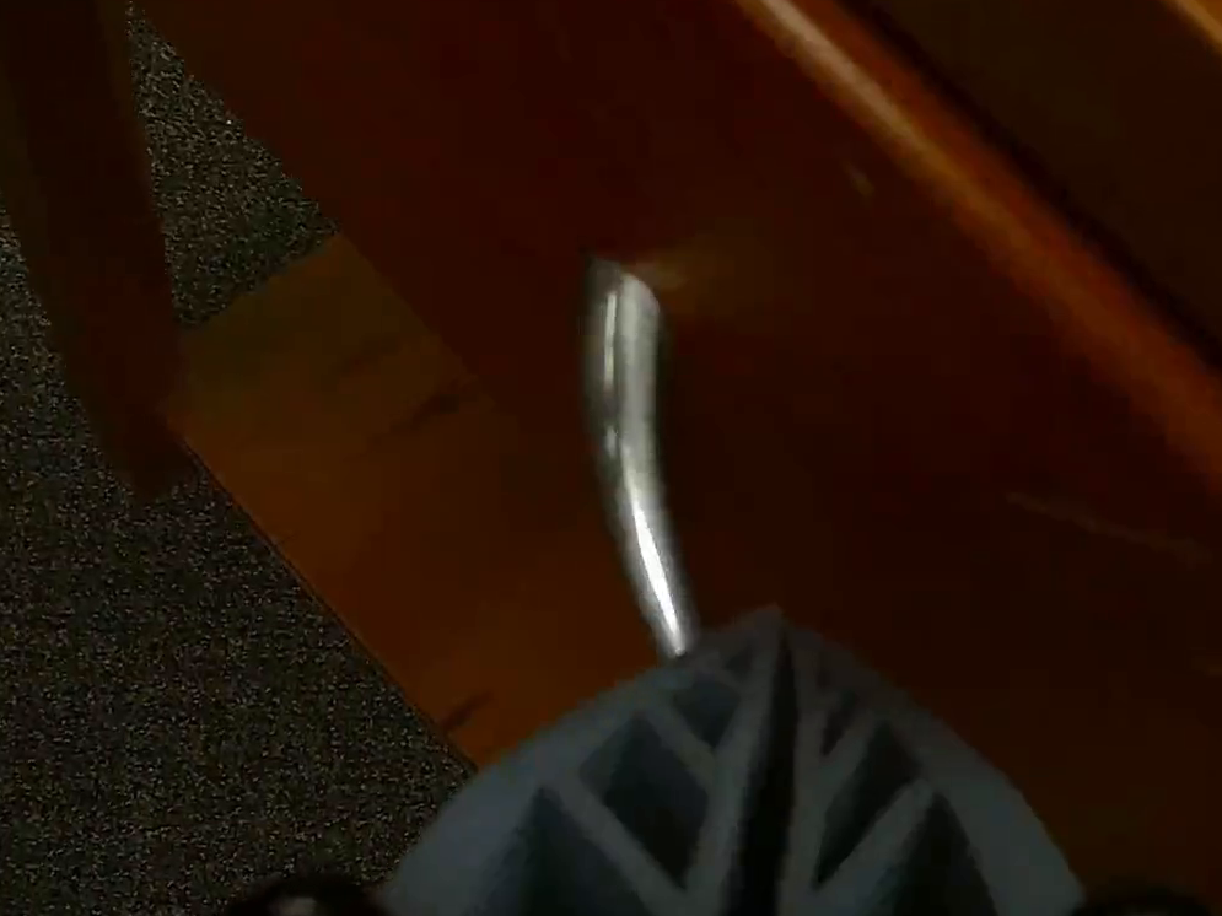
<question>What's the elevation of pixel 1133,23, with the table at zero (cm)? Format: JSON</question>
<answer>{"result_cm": 0.0}</answer>
